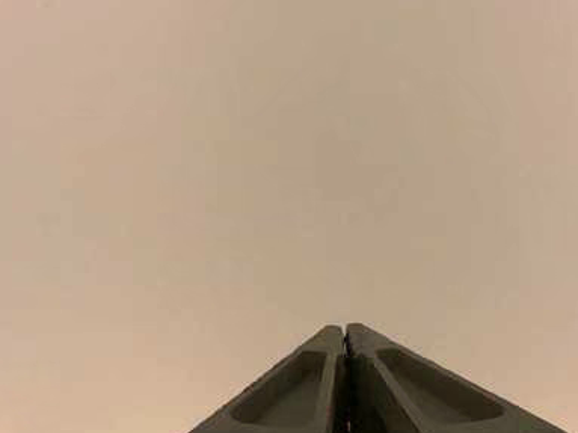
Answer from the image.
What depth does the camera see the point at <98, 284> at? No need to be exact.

38 cm.

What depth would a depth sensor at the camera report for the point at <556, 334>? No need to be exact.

39 cm.

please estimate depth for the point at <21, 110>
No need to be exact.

35 cm.

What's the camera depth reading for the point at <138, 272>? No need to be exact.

38 cm.

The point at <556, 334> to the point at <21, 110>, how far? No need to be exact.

34 cm.

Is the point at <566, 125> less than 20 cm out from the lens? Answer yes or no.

No.

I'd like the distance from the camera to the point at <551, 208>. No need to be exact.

36 cm.

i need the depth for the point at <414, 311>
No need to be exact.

38 cm.

